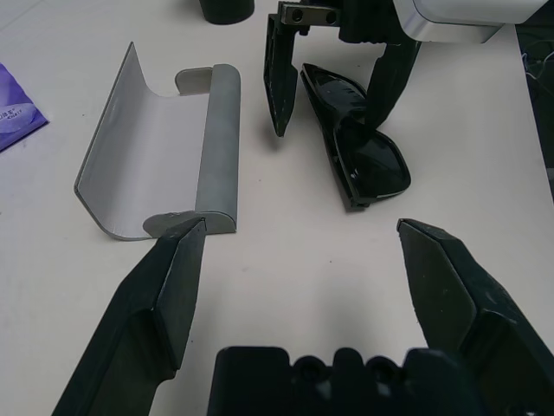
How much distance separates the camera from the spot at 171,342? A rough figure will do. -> The picture puts the spot at 171,342 at a depth of 3 inches.
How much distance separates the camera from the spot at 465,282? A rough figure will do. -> The picture puts the spot at 465,282 at a depth of 3 inches.
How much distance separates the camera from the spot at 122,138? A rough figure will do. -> The picture puts the spot at 122,138 at a depth of 9 inches.
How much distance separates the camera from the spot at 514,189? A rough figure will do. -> The picture puts the spot at 514,189 at a depth of 8 inches.
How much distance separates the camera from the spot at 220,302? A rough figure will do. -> The picture puts the spot at 220,302 at a depth of 7 inches.
